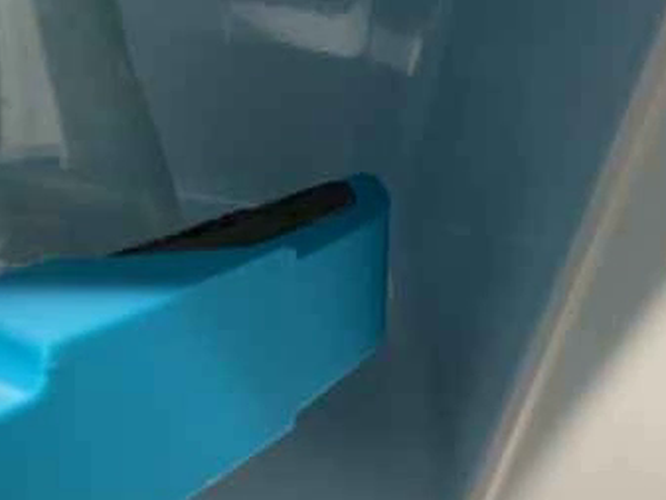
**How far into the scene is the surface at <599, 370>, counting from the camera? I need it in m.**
approx. 0.144 m

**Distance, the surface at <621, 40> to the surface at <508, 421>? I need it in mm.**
approx. 78 mm

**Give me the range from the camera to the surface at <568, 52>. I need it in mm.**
approx. 176 mm

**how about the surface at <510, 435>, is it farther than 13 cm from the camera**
yes

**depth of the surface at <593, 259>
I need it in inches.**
approx. 6.0 in

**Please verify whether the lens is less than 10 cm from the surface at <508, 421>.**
no

